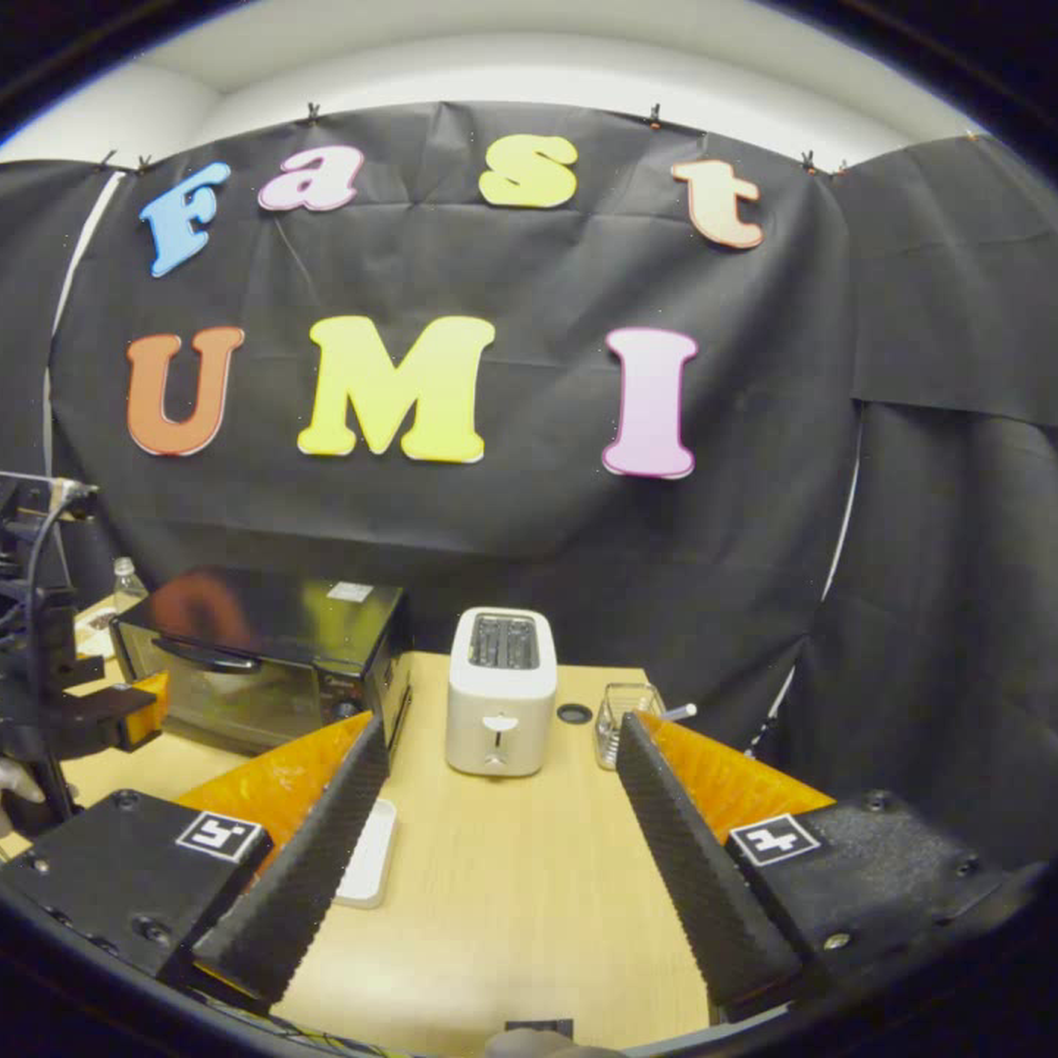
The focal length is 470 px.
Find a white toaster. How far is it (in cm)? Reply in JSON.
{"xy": [501, 685], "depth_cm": 49.2}
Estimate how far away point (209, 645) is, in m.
0.434
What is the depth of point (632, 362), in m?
0.751
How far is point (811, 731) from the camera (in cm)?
75.0
